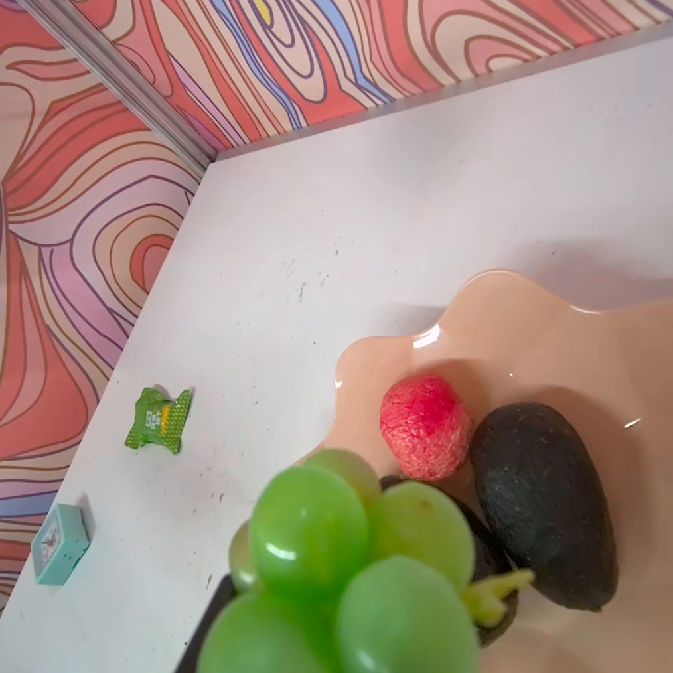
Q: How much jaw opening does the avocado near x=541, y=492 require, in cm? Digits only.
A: 5.5
